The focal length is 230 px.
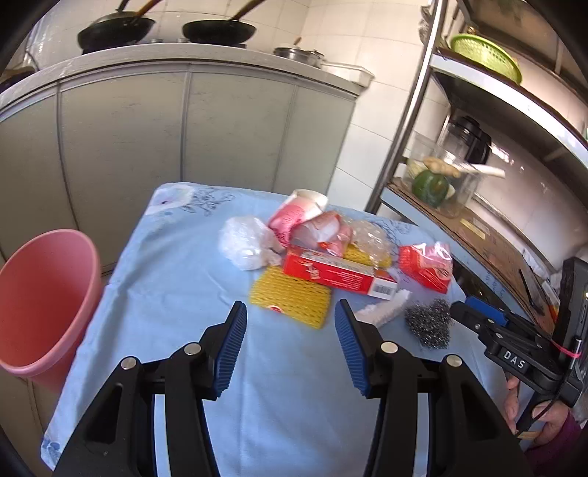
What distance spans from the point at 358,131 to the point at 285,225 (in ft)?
3.081

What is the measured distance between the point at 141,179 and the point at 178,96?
0.918 ft

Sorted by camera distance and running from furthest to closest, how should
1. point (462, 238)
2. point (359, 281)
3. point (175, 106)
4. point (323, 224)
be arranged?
point (175, 106), point (462, 238), point (323, 224), point (359, 281)

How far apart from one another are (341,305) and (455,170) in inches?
19.94

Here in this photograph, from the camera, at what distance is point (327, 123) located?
901mm

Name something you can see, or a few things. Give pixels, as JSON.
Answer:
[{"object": "yellow foam net", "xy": [290, 297]}]

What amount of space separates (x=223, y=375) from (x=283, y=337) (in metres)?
0.139

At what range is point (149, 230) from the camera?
0.814ft

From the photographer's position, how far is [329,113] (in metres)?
0.870

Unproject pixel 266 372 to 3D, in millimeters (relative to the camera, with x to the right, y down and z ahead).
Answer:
(-22, 107, 174)

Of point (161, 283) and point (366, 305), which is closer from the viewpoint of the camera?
point (161, 283)

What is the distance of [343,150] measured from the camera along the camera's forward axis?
106.9 cm

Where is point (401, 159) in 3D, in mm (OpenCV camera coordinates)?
(292, -238, 522)

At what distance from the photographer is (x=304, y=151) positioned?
0.935 metres

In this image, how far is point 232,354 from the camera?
0.087 m

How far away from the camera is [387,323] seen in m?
0.245

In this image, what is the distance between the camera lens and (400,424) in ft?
0.131

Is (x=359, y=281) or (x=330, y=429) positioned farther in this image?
(x=359, y=281)
